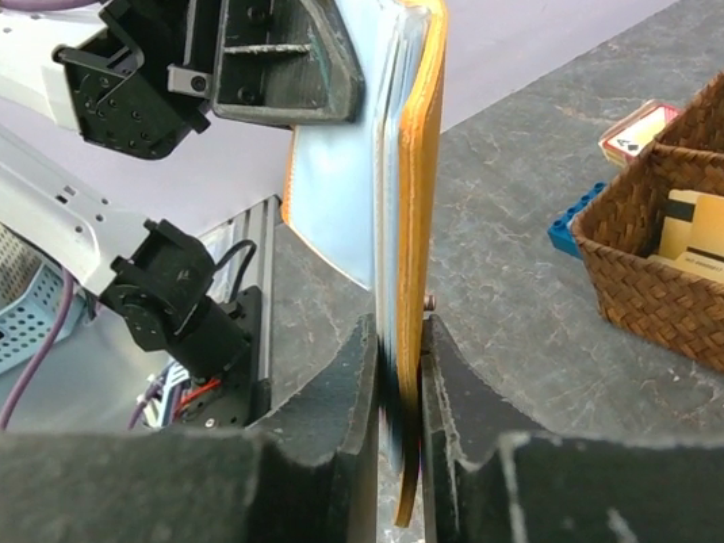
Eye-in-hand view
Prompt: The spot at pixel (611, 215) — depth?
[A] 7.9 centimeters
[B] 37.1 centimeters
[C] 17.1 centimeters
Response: [B]

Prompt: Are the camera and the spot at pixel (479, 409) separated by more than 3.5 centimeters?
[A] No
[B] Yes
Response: [B]

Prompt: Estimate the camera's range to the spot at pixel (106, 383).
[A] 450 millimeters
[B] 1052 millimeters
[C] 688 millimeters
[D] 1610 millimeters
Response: [C]

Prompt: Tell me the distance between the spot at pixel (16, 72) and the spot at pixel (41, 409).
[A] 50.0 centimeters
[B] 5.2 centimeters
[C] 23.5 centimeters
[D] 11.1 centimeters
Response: [A]

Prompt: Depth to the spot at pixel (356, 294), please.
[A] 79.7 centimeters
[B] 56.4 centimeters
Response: [B]

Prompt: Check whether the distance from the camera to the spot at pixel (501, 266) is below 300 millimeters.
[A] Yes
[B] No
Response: [B]

